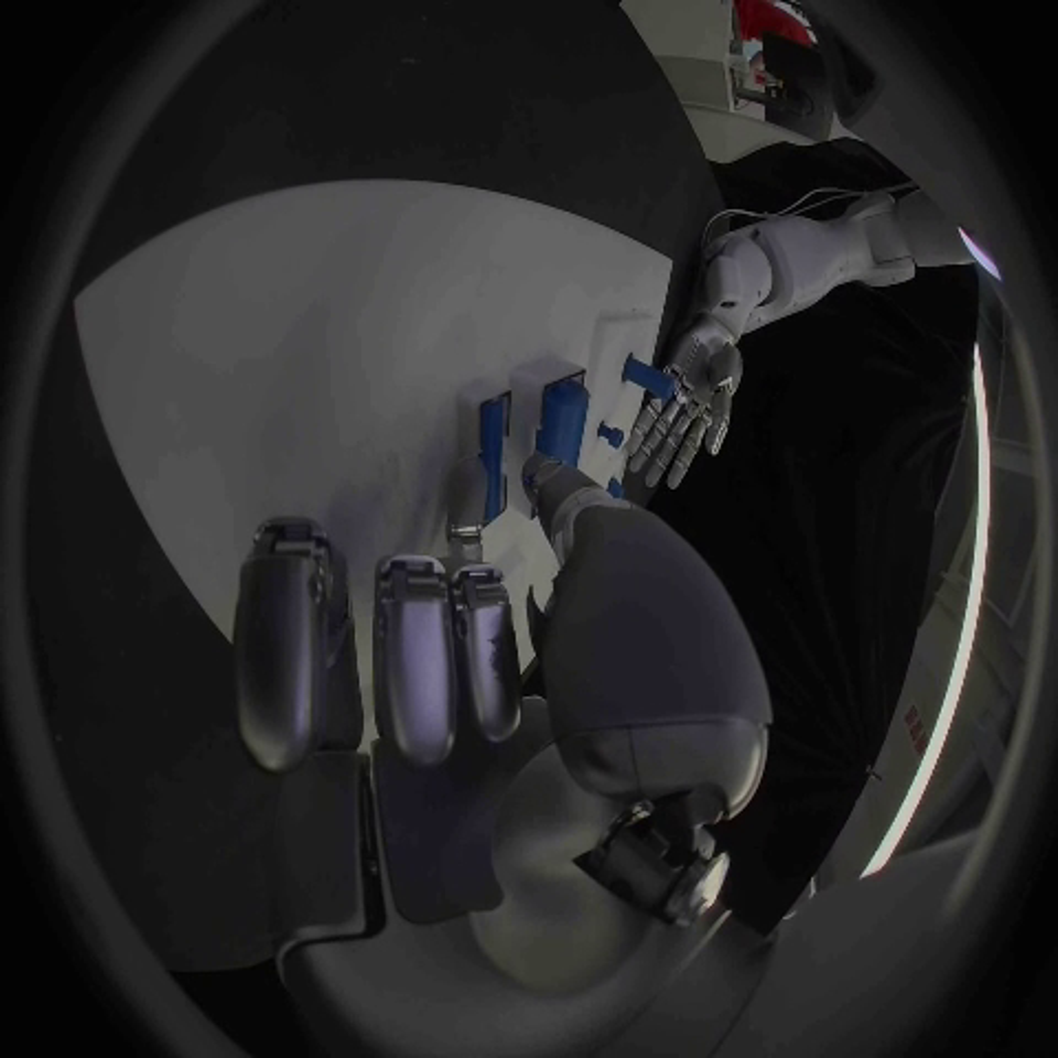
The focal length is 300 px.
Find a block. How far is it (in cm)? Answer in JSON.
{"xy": [556, 417], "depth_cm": 13.9}
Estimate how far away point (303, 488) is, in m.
0.08
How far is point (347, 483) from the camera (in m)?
0.09
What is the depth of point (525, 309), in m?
0.13
